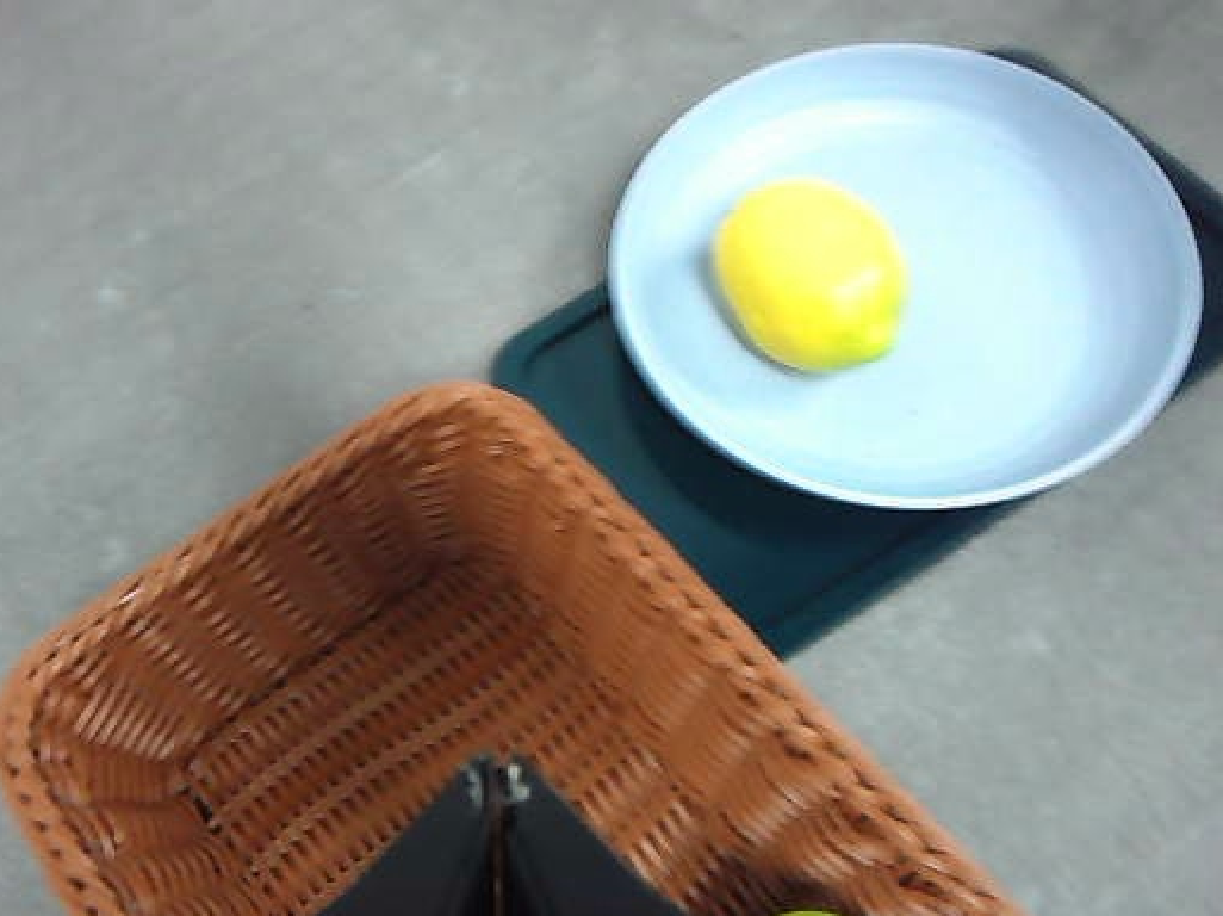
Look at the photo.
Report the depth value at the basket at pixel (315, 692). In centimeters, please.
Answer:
38.0 centimeters
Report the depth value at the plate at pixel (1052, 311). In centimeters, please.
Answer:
40.9 centimeters
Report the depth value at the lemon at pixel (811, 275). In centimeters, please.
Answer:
37.7 centimeters
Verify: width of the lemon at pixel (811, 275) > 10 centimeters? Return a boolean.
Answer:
false
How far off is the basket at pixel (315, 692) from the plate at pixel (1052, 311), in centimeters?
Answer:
30.8 centimeters
